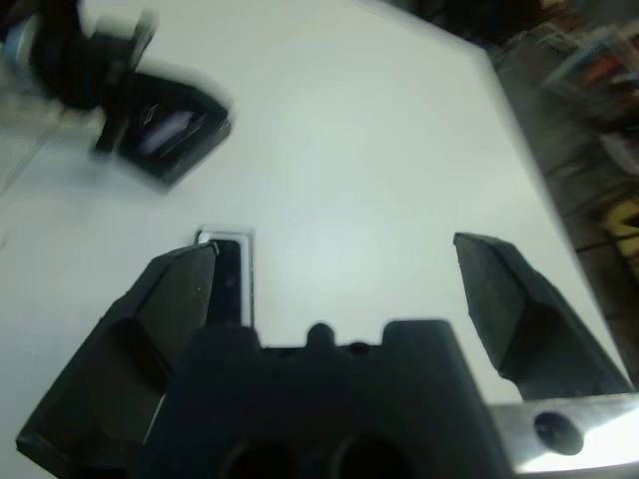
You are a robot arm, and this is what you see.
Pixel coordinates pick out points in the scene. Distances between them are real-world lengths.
Measured point to point, the point at (263, 284) and the point at (41, 232) are 19.0 centimeters apart.
Comparing how far the point at (132, 179) and the point at (15, 338) are from the camera, the farther is the point at (132, 179).
The segment joining the point at (237, 277) and the point at (573, 184) has a length of 291.0 centimeters.
Along the camera's viewing axis, the point at (41, 232) is 24.5 centimeters out.
In camera coordinates, the point at (263, 284) has a depth of 29.5 centimeters.
Out of the point at (218, 290) and the point at (573, 184), the one further from the camera is the point at (573, 184).
The depth of the point at (237, 277) is 26.5 centimeters.
